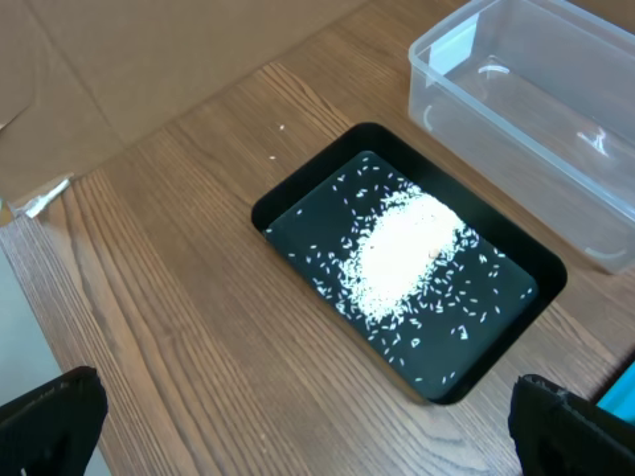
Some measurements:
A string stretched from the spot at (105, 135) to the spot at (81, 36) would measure 12 centimeters.
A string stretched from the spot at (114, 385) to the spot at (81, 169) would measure 27 centimeters.
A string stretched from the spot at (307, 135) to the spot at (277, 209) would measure 12 centimeters.
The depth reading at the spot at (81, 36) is 41 centimeters.
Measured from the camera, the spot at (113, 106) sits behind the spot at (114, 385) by 8 centimeters.
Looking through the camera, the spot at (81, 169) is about 52 centimeters away.
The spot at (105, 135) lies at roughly 51 centimeters from the camera.
